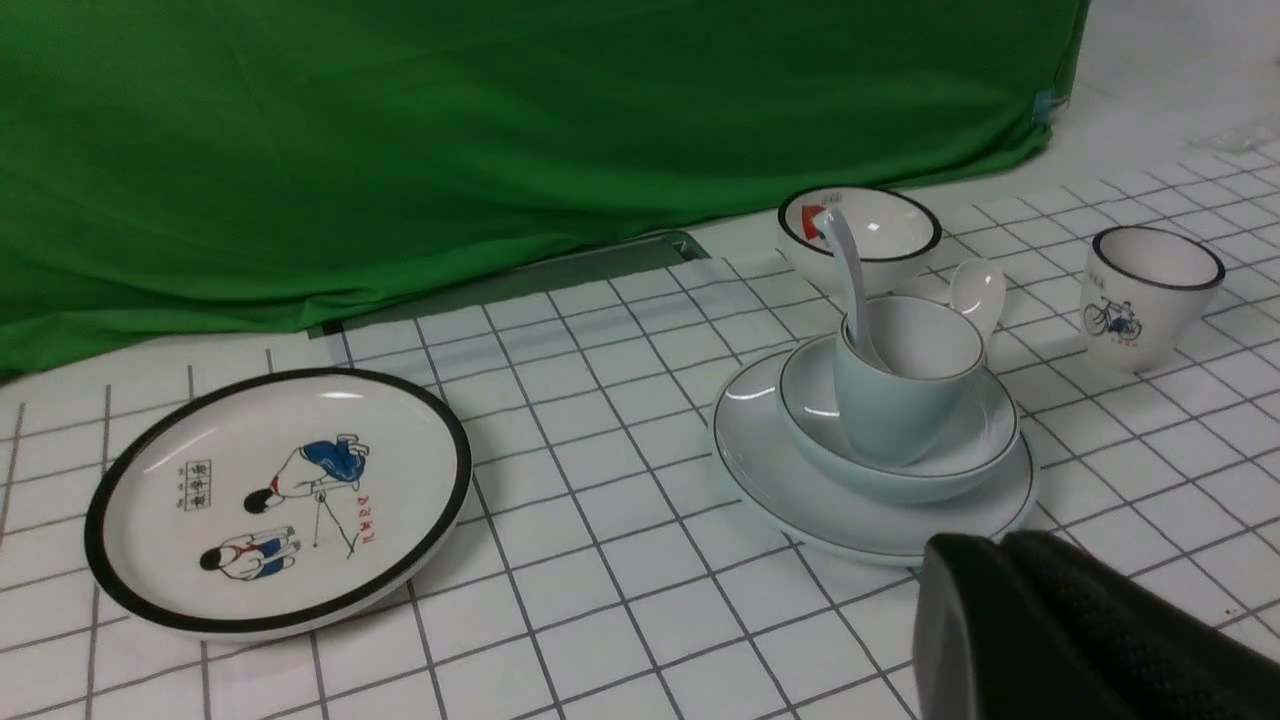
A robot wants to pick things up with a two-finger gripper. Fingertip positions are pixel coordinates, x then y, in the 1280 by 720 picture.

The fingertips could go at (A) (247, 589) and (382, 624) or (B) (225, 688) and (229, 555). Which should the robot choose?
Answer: B

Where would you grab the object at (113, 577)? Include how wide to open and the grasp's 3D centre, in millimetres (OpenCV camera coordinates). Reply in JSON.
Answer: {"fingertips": [[350, 528], [437, 589]], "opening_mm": 63, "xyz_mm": [-125, 94, 453]}

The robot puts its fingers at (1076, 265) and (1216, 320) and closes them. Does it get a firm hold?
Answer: Yes

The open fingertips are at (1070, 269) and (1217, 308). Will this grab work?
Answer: Yes

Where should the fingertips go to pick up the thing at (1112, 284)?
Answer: [[1067, 272], [1216, 319]]

